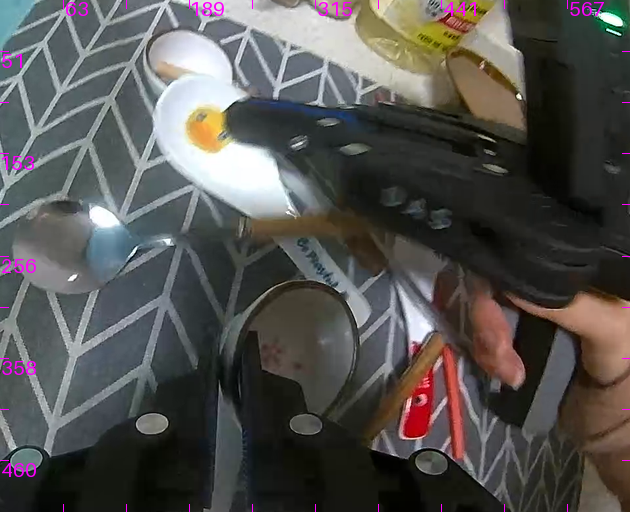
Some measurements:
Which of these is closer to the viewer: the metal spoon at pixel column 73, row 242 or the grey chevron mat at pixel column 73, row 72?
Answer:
the metal spoon
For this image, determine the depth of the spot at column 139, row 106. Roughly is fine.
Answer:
7 in
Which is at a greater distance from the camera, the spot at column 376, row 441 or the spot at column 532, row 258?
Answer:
the spot at column 376, row 441
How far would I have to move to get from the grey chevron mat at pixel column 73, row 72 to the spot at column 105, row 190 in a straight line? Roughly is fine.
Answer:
3 in
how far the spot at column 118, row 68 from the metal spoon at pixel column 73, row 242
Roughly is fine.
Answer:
4 in
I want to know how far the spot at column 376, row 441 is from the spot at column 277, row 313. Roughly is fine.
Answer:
3 in
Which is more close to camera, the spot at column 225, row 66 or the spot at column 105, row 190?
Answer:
the spot at column 105, row 190
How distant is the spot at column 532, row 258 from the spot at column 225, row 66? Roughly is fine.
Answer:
7 in
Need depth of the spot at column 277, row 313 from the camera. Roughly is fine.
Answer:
6 in
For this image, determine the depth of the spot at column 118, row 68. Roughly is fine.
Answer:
7 in
